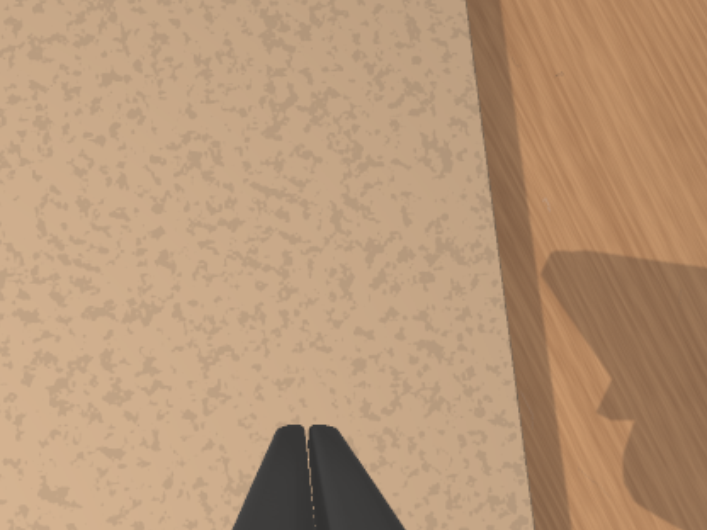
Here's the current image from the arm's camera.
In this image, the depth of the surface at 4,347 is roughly 0.189 metres.
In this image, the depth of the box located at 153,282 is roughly 0.200 metres.
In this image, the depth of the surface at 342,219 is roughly 0.215 metres.
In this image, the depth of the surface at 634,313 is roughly 0.253 metres.
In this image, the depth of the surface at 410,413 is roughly 0.209 metres.
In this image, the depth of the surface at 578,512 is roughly 0.237 metres.
